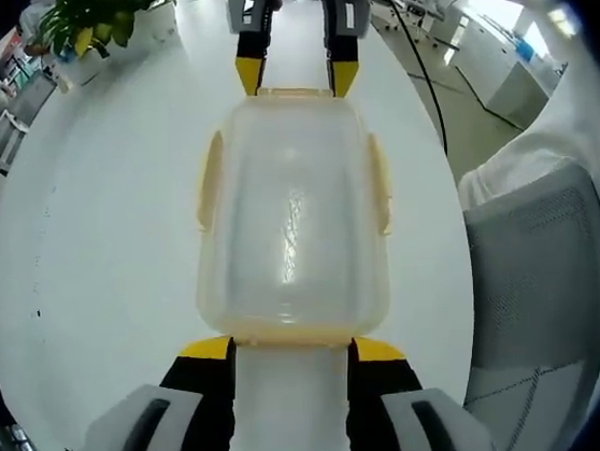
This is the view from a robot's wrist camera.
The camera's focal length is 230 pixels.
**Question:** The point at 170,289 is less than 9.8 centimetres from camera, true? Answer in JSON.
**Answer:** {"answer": false}

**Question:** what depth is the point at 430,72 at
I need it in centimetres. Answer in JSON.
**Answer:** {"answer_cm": 153.2}

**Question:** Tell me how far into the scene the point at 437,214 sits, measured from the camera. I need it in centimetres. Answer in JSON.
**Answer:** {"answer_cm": 21.0}

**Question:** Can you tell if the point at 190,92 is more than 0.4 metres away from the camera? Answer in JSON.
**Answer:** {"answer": false}

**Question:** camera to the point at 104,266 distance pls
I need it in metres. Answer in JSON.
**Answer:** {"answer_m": 0.182}

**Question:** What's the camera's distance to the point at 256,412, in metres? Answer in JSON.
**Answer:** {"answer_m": 0.146}

